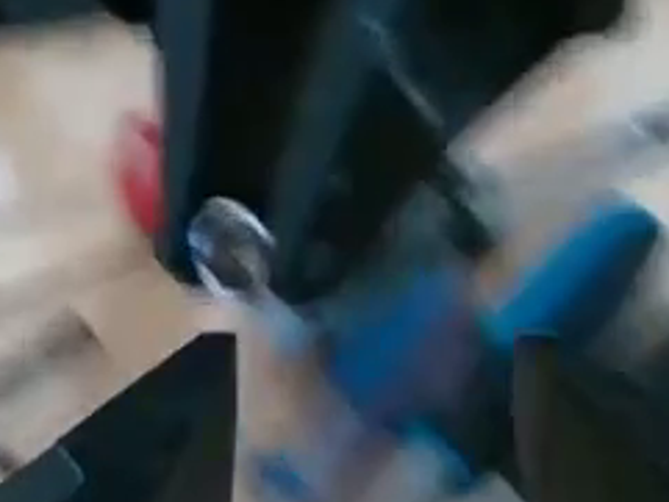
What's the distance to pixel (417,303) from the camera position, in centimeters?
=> Roughly 30.2 centimeters from the viewpoint.
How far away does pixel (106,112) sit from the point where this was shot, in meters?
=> It's 0.471 meters away.
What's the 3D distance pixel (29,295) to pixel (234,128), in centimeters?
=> Around 26.0 centimeters, point to point.
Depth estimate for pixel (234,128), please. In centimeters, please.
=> Somewhere near 14.2 centimeters.
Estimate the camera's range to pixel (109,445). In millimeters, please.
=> It's 74 millimeters away.
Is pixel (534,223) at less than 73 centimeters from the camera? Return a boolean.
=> True
